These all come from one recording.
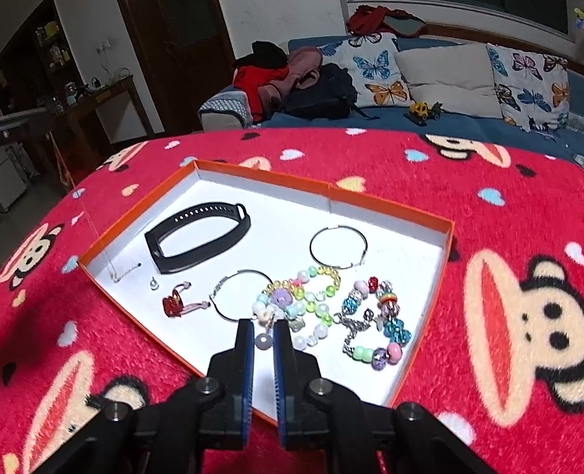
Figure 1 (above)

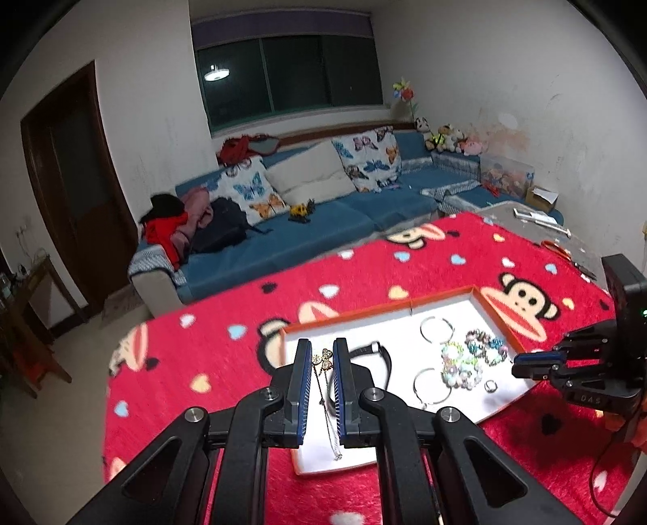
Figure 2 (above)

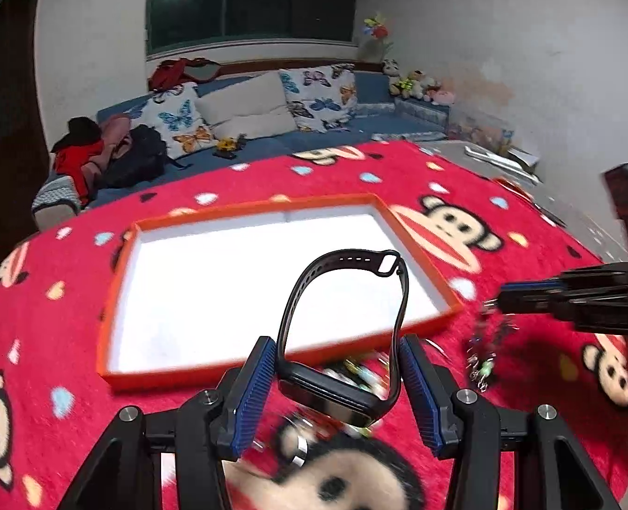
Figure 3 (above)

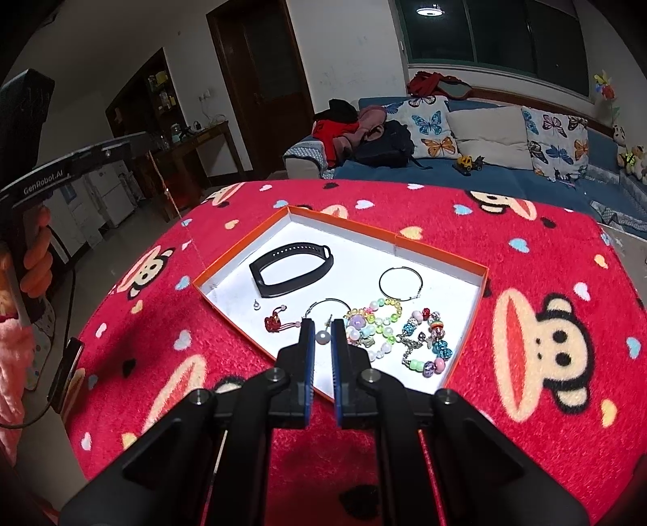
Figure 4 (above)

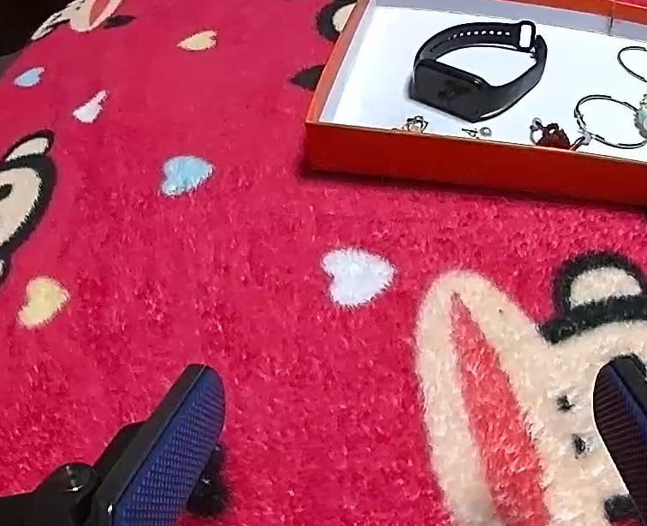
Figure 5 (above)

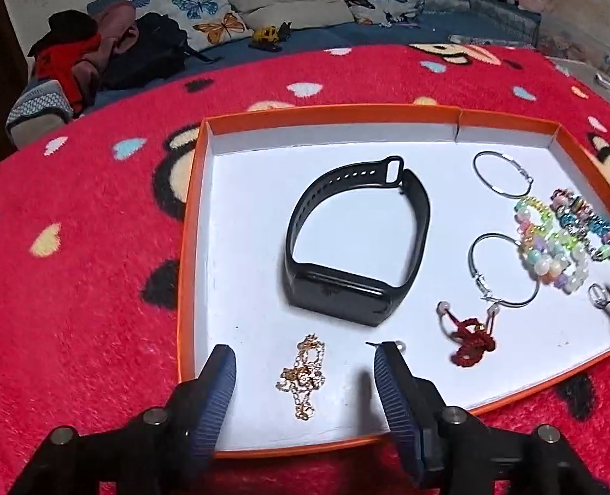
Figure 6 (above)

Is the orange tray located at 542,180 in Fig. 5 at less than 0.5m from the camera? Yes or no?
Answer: Yes.
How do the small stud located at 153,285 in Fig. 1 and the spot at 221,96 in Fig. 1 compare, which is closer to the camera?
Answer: Of the small stud located at 153,285 in Fig. 1 and the spot at 221,96 in Fig. 1, the lower depth value goes to the small stud located at 153,285 in Fig. 1.
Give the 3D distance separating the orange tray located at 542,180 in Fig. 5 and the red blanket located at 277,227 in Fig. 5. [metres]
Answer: The red blanket located at 277,227 in Fig. 5 lies at a distance from the orange tray located at 542,180 in Fig. 5 of about 0.130m.
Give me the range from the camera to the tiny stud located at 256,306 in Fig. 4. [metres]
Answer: The distance from the camera to the tiny stud located at 256,306 in Fig. 4 is 0.278m.
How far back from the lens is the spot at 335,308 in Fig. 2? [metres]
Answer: The spot at 335,308 in Fig. 2 lies at roughly 0.386m from the camera.
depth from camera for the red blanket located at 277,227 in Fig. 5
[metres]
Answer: From the look of it, the red blanket located at 277,227 in Fig. 5 is 0.251m from the camera.
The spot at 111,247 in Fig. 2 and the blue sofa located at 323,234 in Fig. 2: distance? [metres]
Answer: The distance of the spot at 111,247 in Fig. 2 from the blue sofa located at 323,234 in Fig. 2 is about 1.849m.
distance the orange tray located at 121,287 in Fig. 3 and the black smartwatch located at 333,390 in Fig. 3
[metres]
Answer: The distance separating the orange tray located at 121,287 in Fig. 3 and the black smartwatch located at 333,390 in Fig. 3 is roughly 0.233m.
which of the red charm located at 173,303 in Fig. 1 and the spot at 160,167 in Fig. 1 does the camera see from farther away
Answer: From the camera's viewpoint, the farther of the red charm located at 173,303 in Fig. 1 and the spot at 160,167 in Fig. 1 is the spot at 160,167 in Fig. 1.
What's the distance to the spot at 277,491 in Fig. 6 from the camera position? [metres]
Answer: Measured from the camera, the spot at 277,491 in Fig. 6 is 0.110m away.
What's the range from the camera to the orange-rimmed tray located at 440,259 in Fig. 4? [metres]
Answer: The camera sees the orange-rimmed tray located at 440,259 in Fig. 4 at a depth of 0.258m.
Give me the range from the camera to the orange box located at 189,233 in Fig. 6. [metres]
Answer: The camera is separated from the orange box located at 189,233 in Fig. 6 by 0.152m.
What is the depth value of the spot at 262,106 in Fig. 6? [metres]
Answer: The distance between the lens and the spot at 262,106 in Fig. 6 is 0.271m.
